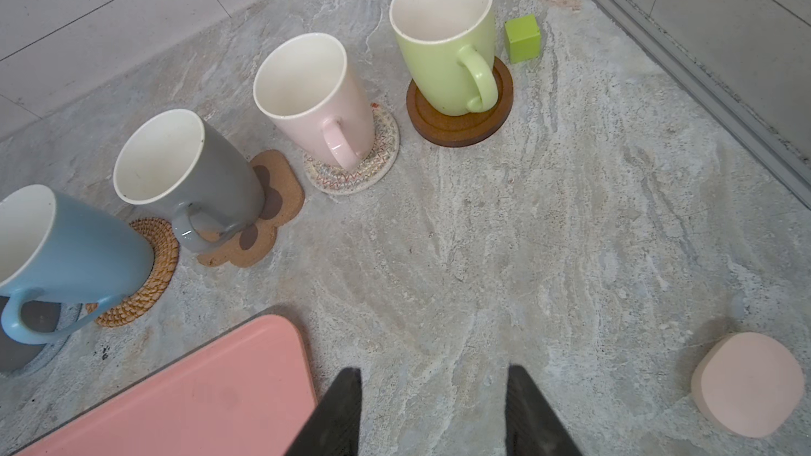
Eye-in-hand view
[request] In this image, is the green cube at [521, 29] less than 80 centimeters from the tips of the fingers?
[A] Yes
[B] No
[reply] A
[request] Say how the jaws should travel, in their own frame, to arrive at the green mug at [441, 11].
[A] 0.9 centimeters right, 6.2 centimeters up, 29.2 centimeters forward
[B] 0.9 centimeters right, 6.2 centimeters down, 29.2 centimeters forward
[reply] A
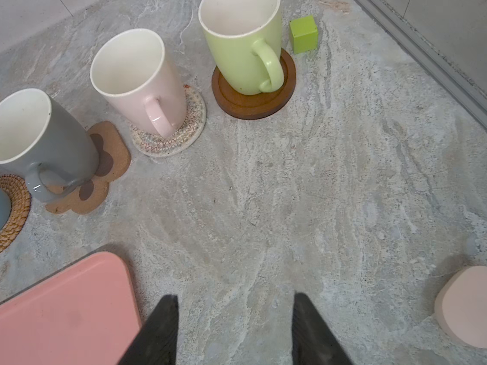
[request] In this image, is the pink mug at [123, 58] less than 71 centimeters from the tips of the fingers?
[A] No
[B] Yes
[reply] B
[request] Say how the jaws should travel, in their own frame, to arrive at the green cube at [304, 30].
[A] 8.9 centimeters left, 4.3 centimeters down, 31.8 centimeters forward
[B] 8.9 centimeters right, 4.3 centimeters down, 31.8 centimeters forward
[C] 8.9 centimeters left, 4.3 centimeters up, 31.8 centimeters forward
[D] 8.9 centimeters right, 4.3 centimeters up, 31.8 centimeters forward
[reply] D
